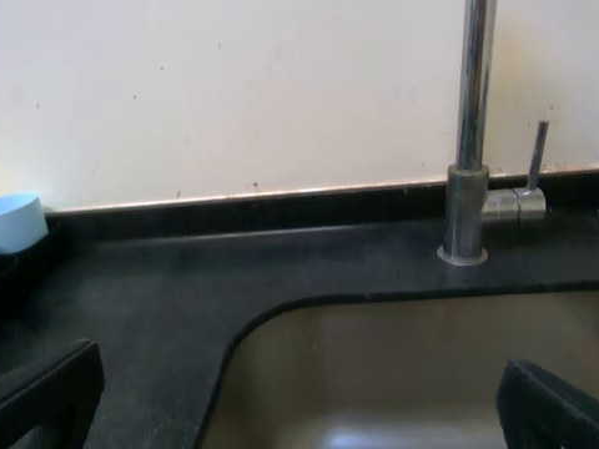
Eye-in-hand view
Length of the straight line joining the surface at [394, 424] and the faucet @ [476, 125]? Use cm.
32.7 centimeters
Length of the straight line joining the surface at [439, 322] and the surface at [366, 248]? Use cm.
11.2 centimeters
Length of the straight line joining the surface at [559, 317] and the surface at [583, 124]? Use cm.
22.9 centimeters
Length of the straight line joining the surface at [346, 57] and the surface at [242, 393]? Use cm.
36.0 centimeters
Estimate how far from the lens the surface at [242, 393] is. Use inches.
14.0 inches
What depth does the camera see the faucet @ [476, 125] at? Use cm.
37.1 centimeters
